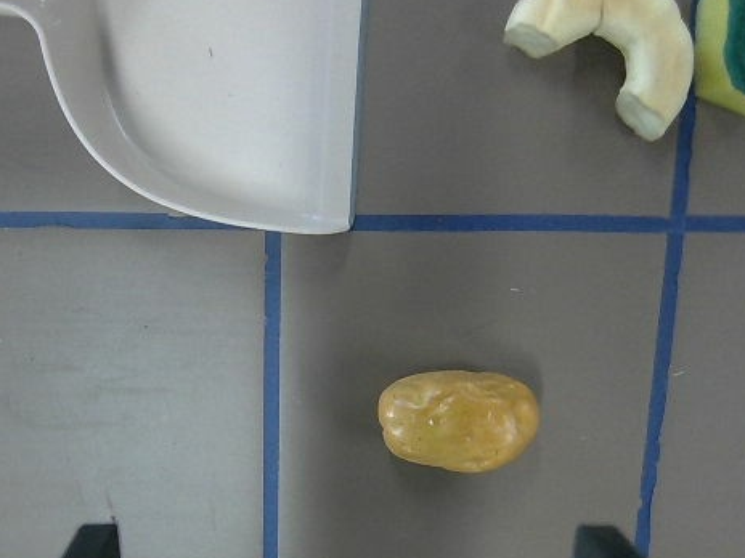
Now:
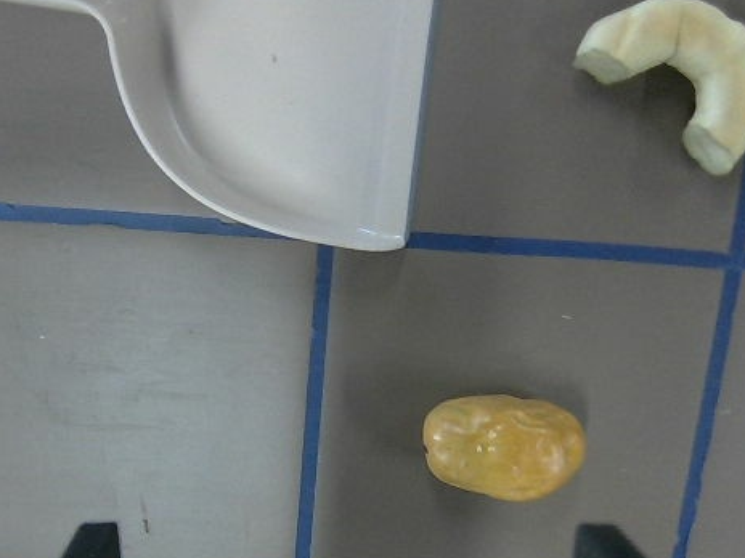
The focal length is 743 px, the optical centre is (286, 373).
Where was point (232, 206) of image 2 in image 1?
[177, 199]
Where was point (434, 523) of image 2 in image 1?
[398, 501]
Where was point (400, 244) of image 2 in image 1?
[346, 227]
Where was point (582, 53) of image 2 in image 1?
[509, 29]
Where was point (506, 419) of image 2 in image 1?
[456, 391]
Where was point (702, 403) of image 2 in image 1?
[655, 366]
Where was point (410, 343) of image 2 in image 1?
[362, 325]
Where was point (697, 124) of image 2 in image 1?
[628, 91]
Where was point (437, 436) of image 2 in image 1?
[391, 413]
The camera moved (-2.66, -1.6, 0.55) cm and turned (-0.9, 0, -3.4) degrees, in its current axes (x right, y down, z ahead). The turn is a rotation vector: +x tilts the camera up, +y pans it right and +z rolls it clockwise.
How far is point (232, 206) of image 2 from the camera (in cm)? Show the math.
Match in image 1: (177, 199)
Lens distortion: small
With the camera's turn undone = (177, 199) rotated by (0.9, 0, 3.4) degrees = (187, 180)
Disparity in x = 187 − 232 = -45 px
Pixels from centre = 187 − 286 = -99 px
Depth = (focal length × move right − pixels from centre × move ahead) ÷ disparity = (743 × (-2.66) − (-99) × 0.55) ÷ (-45) = (-1976.38 − (-54.45)) ÷ (-45) = -1921.93 ÷ (-45) = 42.7 cm
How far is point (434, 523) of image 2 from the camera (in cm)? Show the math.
Match in image 1: (398, 501)
Lens distortion: small
With the camera's turn undone = (398, 501) rotated by (0.9, 0, 3.4) degrees = (390, 495)
Disparity in x = 390 − 434 = -44 px
Pixels from centre = 390 − 286 = 104 px
Depth = (focal length × move right − pixels from centre × move ahead) ÷ disparity = (743 × (-2.66) − 104 × 0.55) ÷ (-44) = (-1976.38 − 57.2) ÷ (-44) = -2033.58 ÷ (-44) = 46.2 cm
